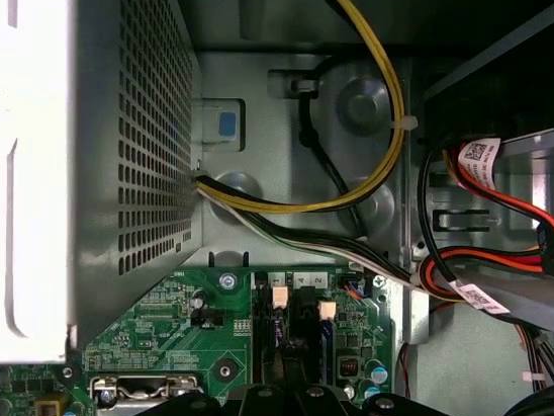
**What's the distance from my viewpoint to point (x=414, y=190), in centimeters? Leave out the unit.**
20.5

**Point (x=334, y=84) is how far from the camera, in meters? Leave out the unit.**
0.206

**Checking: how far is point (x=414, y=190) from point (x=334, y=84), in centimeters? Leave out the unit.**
6.8

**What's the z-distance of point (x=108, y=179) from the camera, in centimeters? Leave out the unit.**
6.4

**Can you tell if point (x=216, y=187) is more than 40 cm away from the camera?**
No.

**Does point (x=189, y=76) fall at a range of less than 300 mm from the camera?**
Yes.

